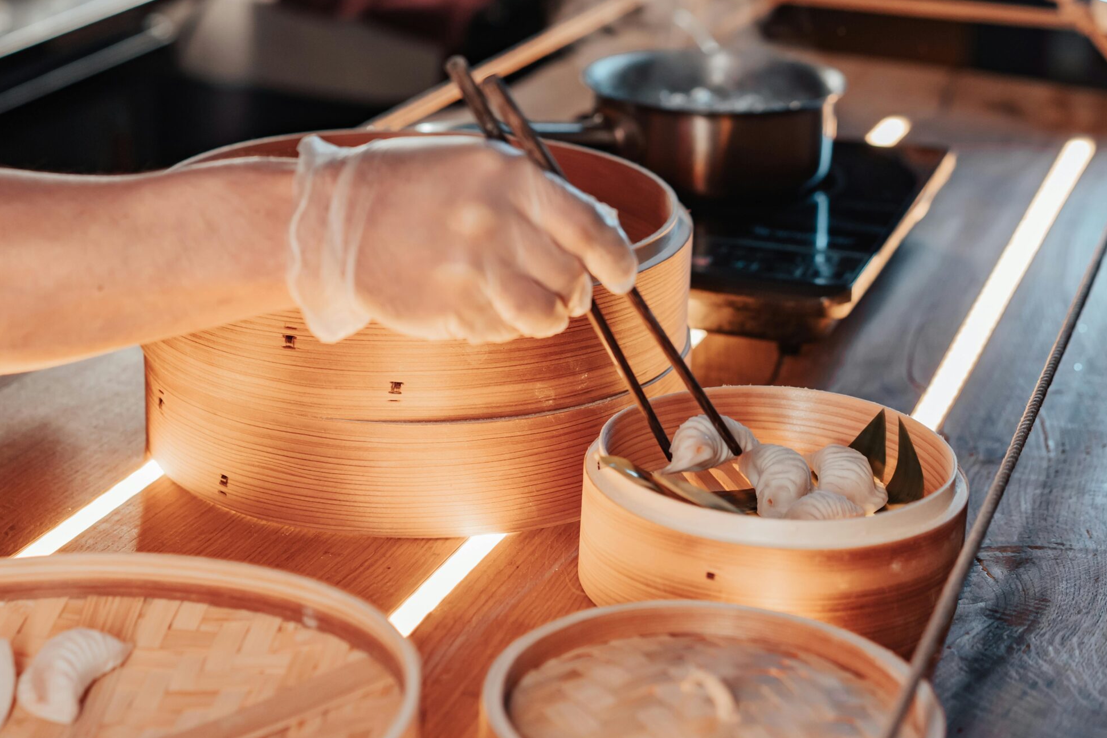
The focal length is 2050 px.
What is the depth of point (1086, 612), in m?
1.07
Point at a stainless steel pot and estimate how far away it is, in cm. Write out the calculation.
Pixel: (714, 120)
Endpoints: (536, 123), (833, 131)
Apparent span = sqrt((833 - 536)^2 + (131 - 123)^2) = 297 px
True span: about 22.0 cm
Depth = focal length * true span / apparent span = 2050 * 22.0 / 297 = 151.9 cm
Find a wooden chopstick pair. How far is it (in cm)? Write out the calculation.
Pixel: (595, 313)
Endpoints: (458, 56), (732, 452)
Apparent span = sqrt((732 - 458)^2 + (452 - 56)^2) = 482 px
True span: about 23.3 cm
Depth = focal length * true span / apparent span = 2050 * 23.3 / 482 = 99.1 cm
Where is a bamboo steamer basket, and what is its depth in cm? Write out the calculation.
Pixel: (415, 397)
Endpoints: (161, 463), (686, 323)
Apparent span = sqrt((686 - 161)^2 + (463 - 323)^2) = 543 px
True span: about 29.5 cm
Depth = focal length * true span / apparent span = 2050 * 29.5 / 543 = 111.4 cm
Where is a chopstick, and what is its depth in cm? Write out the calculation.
Pixel: (592, 308)
Endpoints: (453, 57), (672, 457)
Apparent span = sqrt((672 - 453)^2 + (457 - 57)^2) = 456 px
True span: about 21.8 cm
Depth = focal length * true span / apparent span = 2050 * 21.8 / 456 = 98.0 cm
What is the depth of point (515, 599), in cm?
107.6
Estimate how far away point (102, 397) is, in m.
1.30
